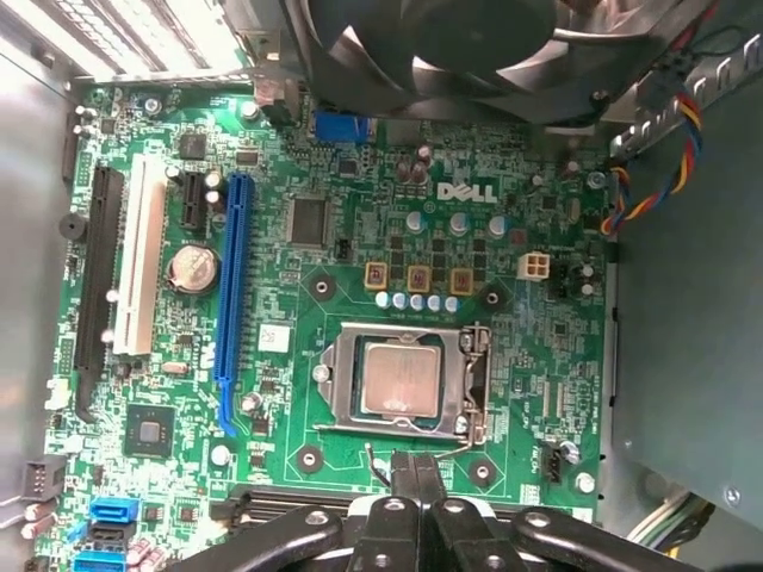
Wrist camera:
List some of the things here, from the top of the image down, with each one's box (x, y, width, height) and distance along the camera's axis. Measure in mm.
black cooling fan: [281, 0, 432, 126], 145 mm
green motherboard: [36, 88, 572, 483], 208 mm
multicolored wire cable: [601, 93, 102, 142], 197 mm

